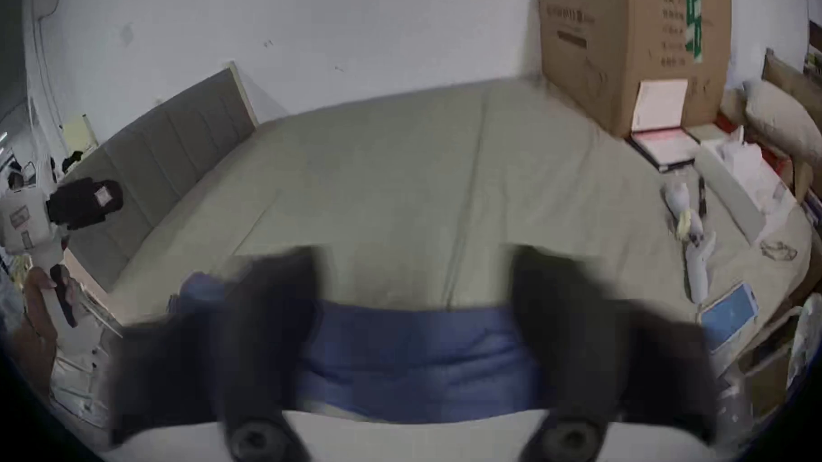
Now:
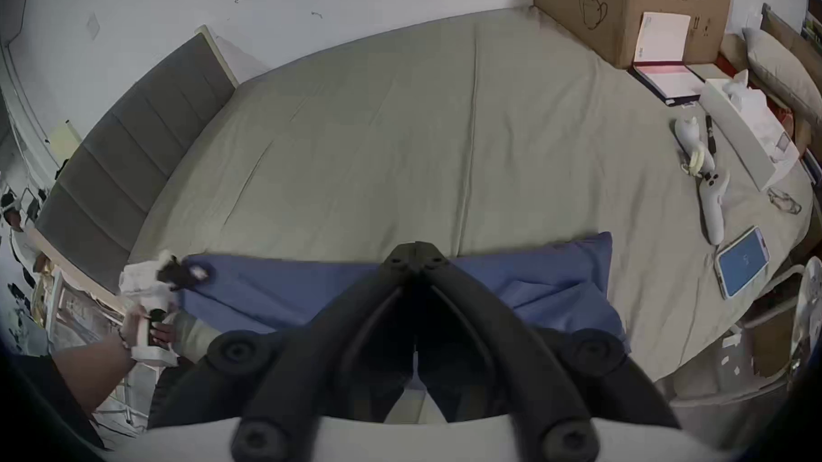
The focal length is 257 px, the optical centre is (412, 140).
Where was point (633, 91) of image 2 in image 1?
[628, 160]
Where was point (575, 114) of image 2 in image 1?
[569, 183]
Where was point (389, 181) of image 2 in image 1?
[391, 236]
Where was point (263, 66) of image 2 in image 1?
[283, 110]
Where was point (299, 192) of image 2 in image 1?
[307, 236]
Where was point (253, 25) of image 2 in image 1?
[278, 71]
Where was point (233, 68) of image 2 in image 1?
[255, 107]
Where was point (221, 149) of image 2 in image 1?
[235, 183]
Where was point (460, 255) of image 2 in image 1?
[448, 307]
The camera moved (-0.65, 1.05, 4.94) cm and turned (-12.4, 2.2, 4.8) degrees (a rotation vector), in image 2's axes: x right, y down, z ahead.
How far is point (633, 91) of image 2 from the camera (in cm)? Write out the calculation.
Same point in image 1: (628, 160)
Lens distortion: too large to triangulate
Depth by eye ≈ 42.9 cm
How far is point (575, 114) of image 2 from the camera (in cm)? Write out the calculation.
Same point in image 1: (569, 183)
Lens distortion: too large to triangulate
Depth by eye ≈ 42.5 cm
